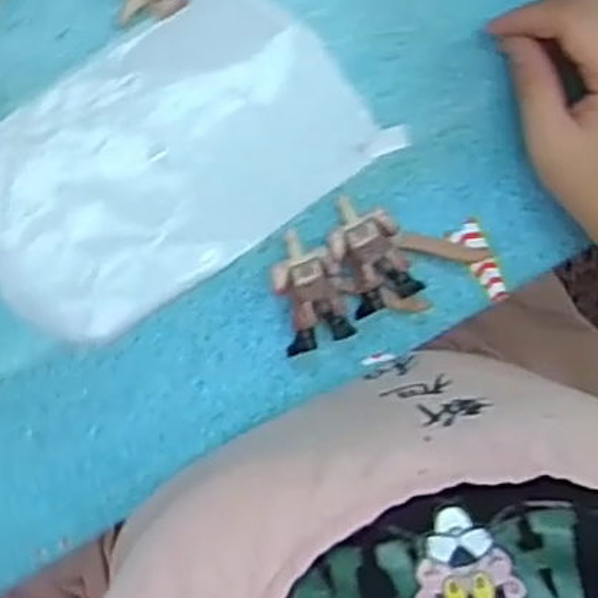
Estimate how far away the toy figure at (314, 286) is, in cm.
44.2
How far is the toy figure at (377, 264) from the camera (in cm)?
44.1
